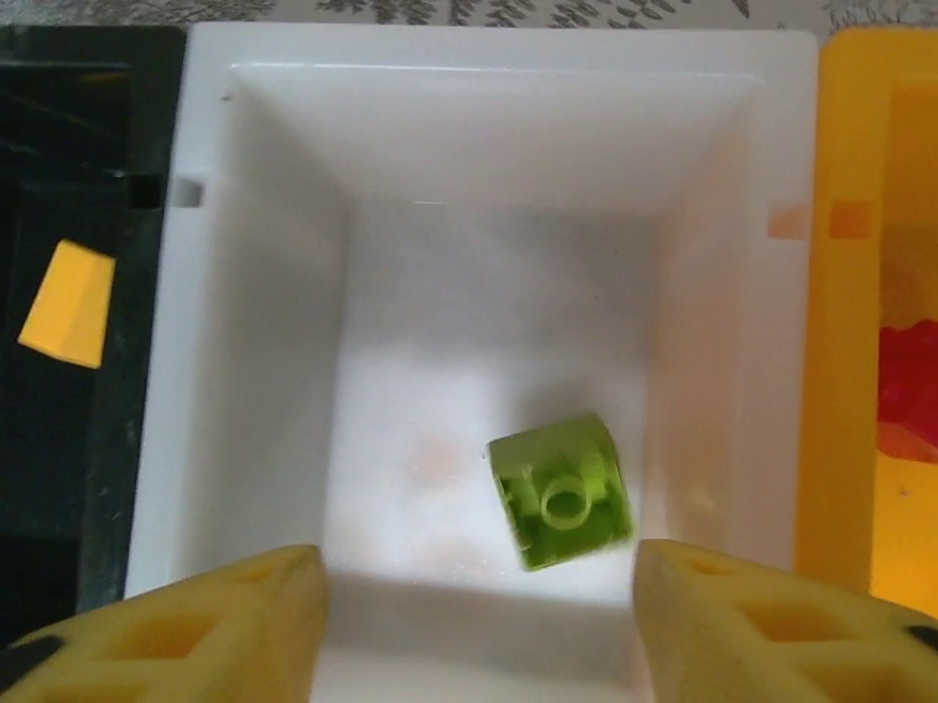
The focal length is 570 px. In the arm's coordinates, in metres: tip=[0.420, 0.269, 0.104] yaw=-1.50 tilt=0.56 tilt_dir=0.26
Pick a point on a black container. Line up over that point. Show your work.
Black container: at (74, 176)
Where the gripper would land: (502, 512)
Gap right in the image ≈ -0.142 m
Gap up in the image ≈ 0.106 m
Image right, in the arm's axes = (cos(yaw), sin(yaw)) = (cos(-1.50), sin(-1.50)) = (0.071, -0.997)
Image up, in the arm's axes = (-sin(yaw), cos(yaw)) = (0.997, 0.071)
Move = gap right * image right + gap up * image up = -0.142 * (0.071, -0.997) + 0.106 * (0.997, 0.071) = (0.096, 0.149) m
Target = tip + move = (0.420, 0.269) + (0.096, 0.149) = (0.516, 0.418) m
Distance to move = sqrt(0.096^2 + 0.149^2) = 0.177 m
Lined up before the move (within 0.02 m)? 0.177 >= 0.02, so no
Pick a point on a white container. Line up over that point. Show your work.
White container: at (484, 147)
Where the gripper would land: (502, 512)
Gap right in the image ≈ -0.002 m
Gap up in the image ≈ 0.093 m
Image right, in the arm's axes = (cos(yaw), sin(yaw)) = (cos(-1.50), sin(-1.50)) = (0.071, -0.997)
Image up, in the arm's axes = (-sin(yaw), cos(yaw)) = (0.997, 0.071)
Move = gap right * image right + gap up * image up = -0.002 * (0.071, -0.997) + 0.093 * (0.997, 0.071) = (0.093, 0.009) m
Target = tip + move = (0.420, 0.269) + (0.093, 0.009) = (0.513, 0.278) m
Distance to move = sqrt(0.093^2 + 0.009^2) = 0.093 m
Lined up before the move (within 0.02 m)? 0.093 >= 0.02, so no
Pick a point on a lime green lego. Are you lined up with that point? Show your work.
Lime green lego: at (562, 491)
Where the gripper would land: (502, 512)
Gap right in the image ≈ 0.015 m
Gap up in the image ≈ 0.006 m
Image right, in the arm's axes = (cos(yaw), sin(yaw)) = (cos(-1.50), sin(-1.50)) = (0.071, -0.997)
Image up, in the arm's axes = (-sin(yaw), cos(yaw)) = (0.997, 0.071)
Move = gap right * image right + gap up * image up = 0.015 * (0.071, -0.997) + 0.006 * (0.997, 0.071) = (0.007, -0.015) m
Target = tip + move = (0.420, 0.269) + (0.007, -0.015) = (0.427, 0.254) m
Distance to move = sqrt(0.007^2 + (-0.015)^2) = 0.017 m
Lined up (within 0.02 m)? 0.017 < 0.02, so yes
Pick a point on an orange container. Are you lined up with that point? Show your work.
Orange container: at (858, 264)
Where the gripper would land: (502, 512)
Gap right in the image ≈ 0.065 m
Gap up in the image ≈ 0.050 m
Image right, in the arm's axes = (cos(yaw), sin(yaw)) = (cos(-1.50), sin(-1.50)) = (0.071, -0.997)
Image up, in the arm's axes = (-sin(yaw), cos(yaw)) = (0.997, 0.071)
Move = gap right * image right + gap up * image up = 0.065 * (0.071, -0.997) + 0.050 * (0.997, 0.071) = (0.054, -0.061) m
Target = tip + move = (0.420, 0.269) + (0.054, -0.061) = (0.474, 0.208) m
Distance to move = sqrt(0.054^2 + (-0.061)^2) = 0.081 m
Lined up (within 0.02 m)? 0.081 >= 0.02, so no
